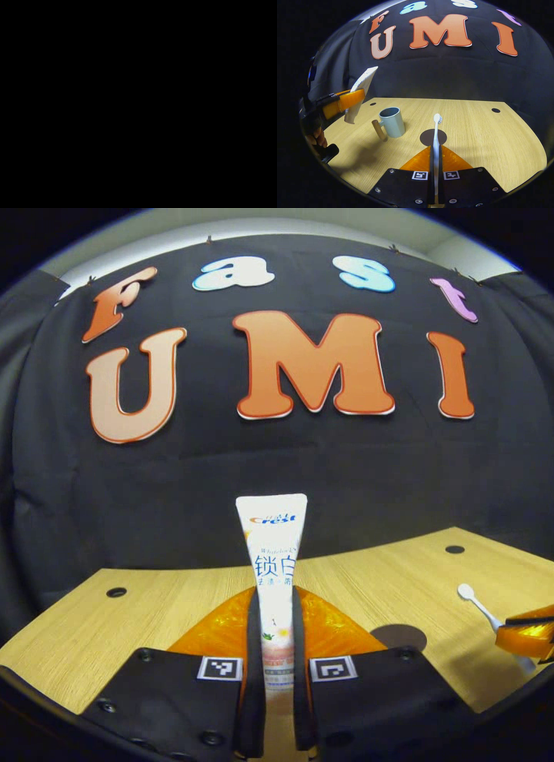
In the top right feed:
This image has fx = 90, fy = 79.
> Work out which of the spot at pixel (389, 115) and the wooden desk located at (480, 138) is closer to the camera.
Looks like the wooden desk located at (480, 138).
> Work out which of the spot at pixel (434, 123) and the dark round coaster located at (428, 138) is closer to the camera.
Looks like the dark round coaster located at (428, 138).
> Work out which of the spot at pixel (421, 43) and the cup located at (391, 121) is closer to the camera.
Looks like the cup located at (391, 121).
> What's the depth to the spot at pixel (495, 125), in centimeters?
Looks like 24.6 centimeters.
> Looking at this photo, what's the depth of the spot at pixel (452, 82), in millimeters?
Estimated at 498 millimeters.
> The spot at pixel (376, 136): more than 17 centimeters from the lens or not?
yep
